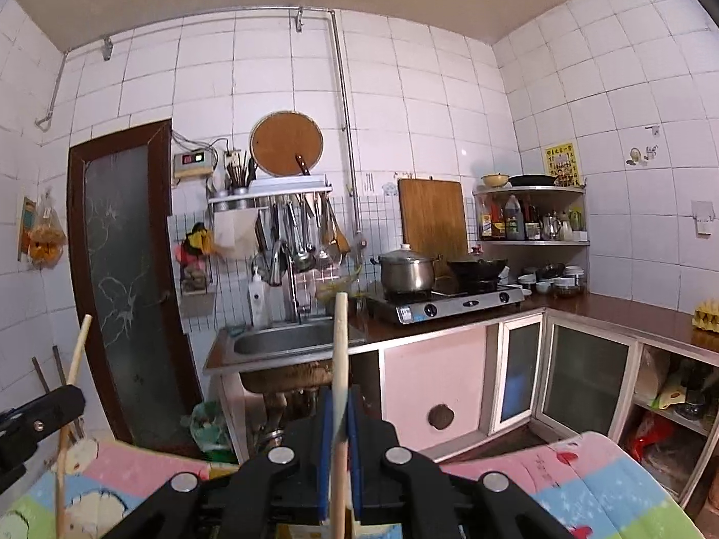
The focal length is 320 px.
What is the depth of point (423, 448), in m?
1.344
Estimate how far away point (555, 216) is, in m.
1.474
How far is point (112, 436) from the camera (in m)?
1.427
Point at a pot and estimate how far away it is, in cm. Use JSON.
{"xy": [408, 272], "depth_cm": 129.2}
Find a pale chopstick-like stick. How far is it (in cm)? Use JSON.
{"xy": [340, 316], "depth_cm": 14.6}
